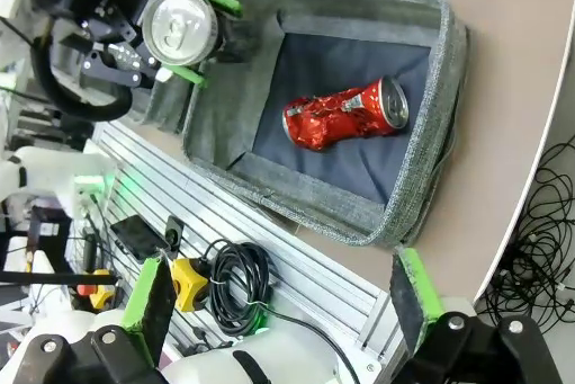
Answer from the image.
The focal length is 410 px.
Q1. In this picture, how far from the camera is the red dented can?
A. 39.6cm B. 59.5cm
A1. A

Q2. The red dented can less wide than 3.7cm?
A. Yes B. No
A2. B

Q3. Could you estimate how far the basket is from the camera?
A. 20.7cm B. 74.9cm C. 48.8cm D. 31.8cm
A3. D

